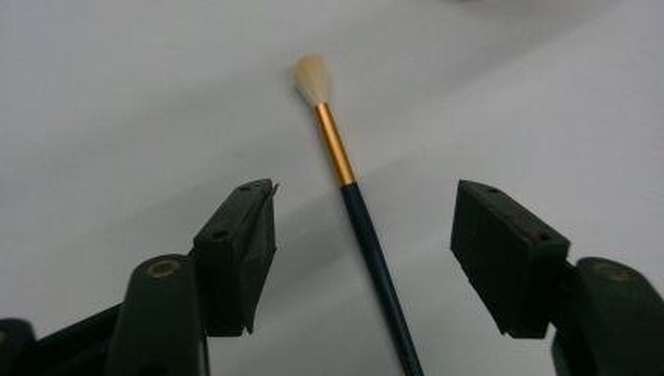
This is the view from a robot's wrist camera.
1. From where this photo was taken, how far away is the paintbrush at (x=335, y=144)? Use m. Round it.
From the viewpoint of this photo, the paintbrush at (x=335, y=144) is 0.14 metres away.
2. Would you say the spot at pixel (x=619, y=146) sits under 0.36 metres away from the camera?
yep
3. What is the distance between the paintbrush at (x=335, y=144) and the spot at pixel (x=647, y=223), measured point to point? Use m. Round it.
Measured in 3D, the distance from the paintbrush at (x=335, y=144) to the spot at pixel (x=647, y=223) is 0.15 metres.
